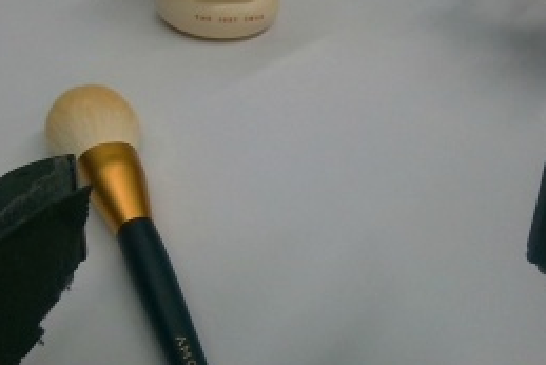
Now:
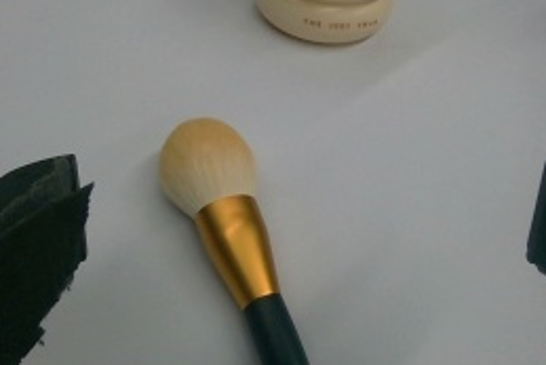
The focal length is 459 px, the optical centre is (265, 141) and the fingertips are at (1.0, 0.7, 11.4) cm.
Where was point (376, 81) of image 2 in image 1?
[264, 66]
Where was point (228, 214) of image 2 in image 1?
[105, 155]
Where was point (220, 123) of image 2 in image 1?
[105, 88]
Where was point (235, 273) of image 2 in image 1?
[107, 204]
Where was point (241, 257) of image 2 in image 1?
[114, 190]
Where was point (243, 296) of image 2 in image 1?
[114, 222]
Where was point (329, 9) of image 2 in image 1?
[219, 6]
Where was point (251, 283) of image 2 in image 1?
[123, 209]
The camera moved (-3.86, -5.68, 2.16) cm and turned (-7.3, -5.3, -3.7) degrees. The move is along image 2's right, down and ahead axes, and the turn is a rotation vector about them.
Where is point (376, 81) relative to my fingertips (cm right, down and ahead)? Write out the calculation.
Same point in image 1: (264, 66)
Lens distortion: small
Without the rotation = (264, 66) rotated by (7.3, 5.3, 3.7) degrees = (314, 5)
Disparity in y = 5 − 81 = -76 px
Pixels from centre = 5 − 141 = -136 px
Depth = (focal length × move down − pixels from centre × move ahead) / disparity = (459 × (-5.68) − (-136) × 2.16) / (-76) = (-2607.12 − (-293.76)) / (-76) = -2313.36 / (-76) = 30.4 cm
Right of the camera = (x − centre x) × depth / focal length = (376 − 265) × 30.4 / 459 = 7.4 cm
Down from the camera = (y − centre y) × depth / focal length = (81 − 141) × 30.4 / 459 = -4.0 cm
Offset = (right, down, depth) − fingertips = (7.4, -4.0, 30.4) − (1.0, 0.7, 11.4) = (6.4, -4.7, 19.0) cm
If I closed now, would that point be between the fingertips? no
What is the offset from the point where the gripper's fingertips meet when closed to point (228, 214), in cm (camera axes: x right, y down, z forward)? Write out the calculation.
Same point in image 1: (105, 155)
Lens distortion: small
Without the rotation = (105, 155) rotated by (7.3, 5.3, 3.7) degrees = (152, 88)
Disparity in y = 88 − 214 = -126 px
Pixels from centre = 88 − 141 = -53 px
Depth = (focal length × move down − pixels from centre × move ahead) / disparity = (459 × (-5.68) − (-53) × 2.16) / (-126) = (-2607.12 − (-114.48)) / (-126) = -2492.64 / (-126) = 19.8 cm
Right of the camera = (x − centre x) × depth / focal length = (228 − 265) × 19.8 / 459 = -1.6 cm
Down from the camera = (y − centre y) × depth / focal length = (214 − 141) × 19.8 / 459 = 3.1 cm
Offset = (right, down, depth) − fingertips = (-1.6, 3.1, 19.8) − (1.0, 0.7, 11.4) = (-2.6, 2.4, 8.4) cm
If I closed now, would that point be between the fingertips? no
